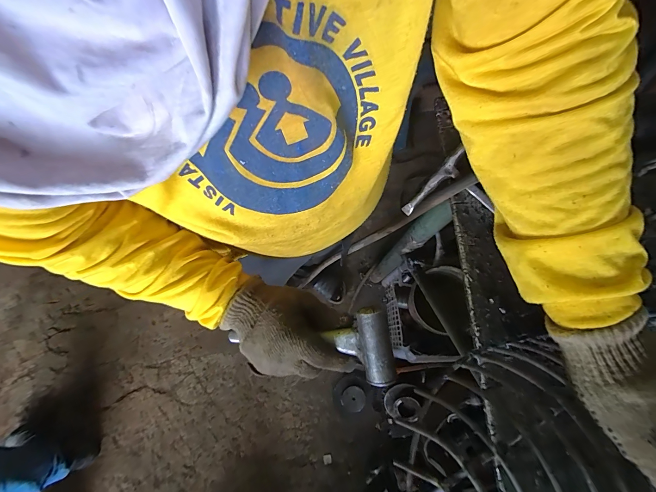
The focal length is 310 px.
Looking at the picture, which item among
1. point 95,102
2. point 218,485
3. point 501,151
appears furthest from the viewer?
point 218,485

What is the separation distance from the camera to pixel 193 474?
101.8 cm

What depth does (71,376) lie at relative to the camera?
1.11 m

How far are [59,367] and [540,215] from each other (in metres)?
1.52

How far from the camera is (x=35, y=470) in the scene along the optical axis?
849 mm

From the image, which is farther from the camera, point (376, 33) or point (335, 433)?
point (335, 433)

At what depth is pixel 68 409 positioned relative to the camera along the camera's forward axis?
1.05m

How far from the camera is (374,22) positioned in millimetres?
165

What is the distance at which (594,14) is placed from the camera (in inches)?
6.82

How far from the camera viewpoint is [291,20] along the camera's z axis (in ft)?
0.50

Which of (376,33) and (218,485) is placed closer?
(376,33)

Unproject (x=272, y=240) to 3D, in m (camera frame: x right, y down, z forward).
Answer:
(-0.053, -0.006, 0.292)

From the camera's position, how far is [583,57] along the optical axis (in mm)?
187

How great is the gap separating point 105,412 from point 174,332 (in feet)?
1.09

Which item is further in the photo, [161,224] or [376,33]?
[161,224]

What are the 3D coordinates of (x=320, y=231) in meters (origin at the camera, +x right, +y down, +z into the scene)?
(-0.008, -0.015, 0.307)

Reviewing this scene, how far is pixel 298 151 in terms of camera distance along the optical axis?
0.771 feet

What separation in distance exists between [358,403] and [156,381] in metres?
0.74

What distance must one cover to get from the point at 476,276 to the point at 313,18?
281mm

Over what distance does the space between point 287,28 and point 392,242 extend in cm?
105.4

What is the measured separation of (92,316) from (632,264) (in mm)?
1494

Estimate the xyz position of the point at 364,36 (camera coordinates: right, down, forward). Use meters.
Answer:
(0.021, -0.119, 0.174)

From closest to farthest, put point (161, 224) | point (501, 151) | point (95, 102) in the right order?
1. point (95, 102)
2. point (501, 151)
3. point (161, 224)
